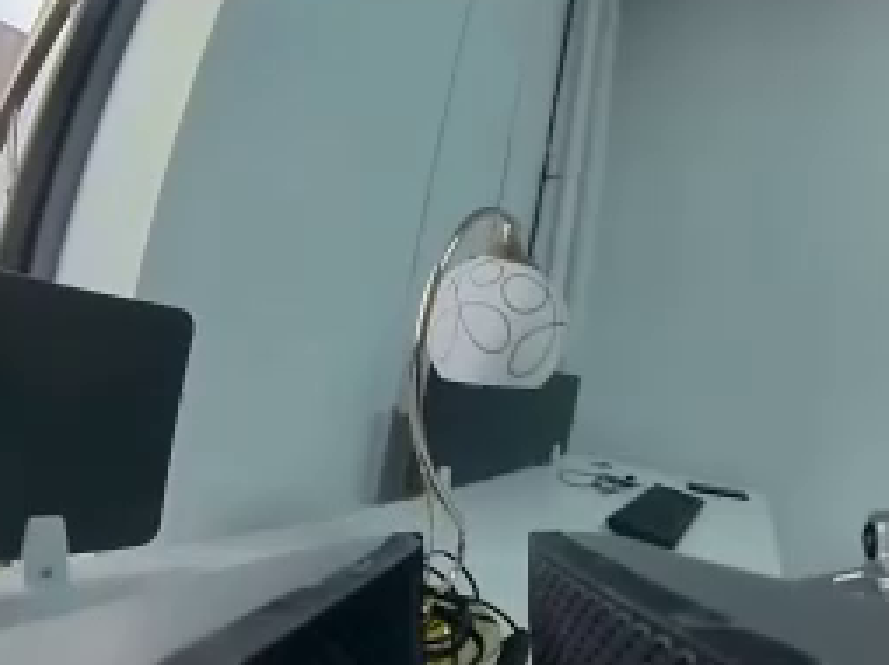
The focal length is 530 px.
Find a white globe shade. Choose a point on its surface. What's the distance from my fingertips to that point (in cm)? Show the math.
Where the fingertips would meet: at (507, 525), depth ≈ 11.0 cm
White globe shade: at (498, 316), depth ≈ 43.3 cm
Forward = object depth - fingertip depth = 43.3 - 11.0 = 32.3 cm
Right of the fingertips ≈ 1.5 cm
Down from the fingertips ≈ -2.5 cm
Distance = √(forward² + right² + down²) = √(32.3² + 1.5² + (-2.5)²) = 32.4 cm
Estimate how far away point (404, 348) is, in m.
0.927
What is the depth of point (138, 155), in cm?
53.0
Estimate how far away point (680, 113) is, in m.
1.608
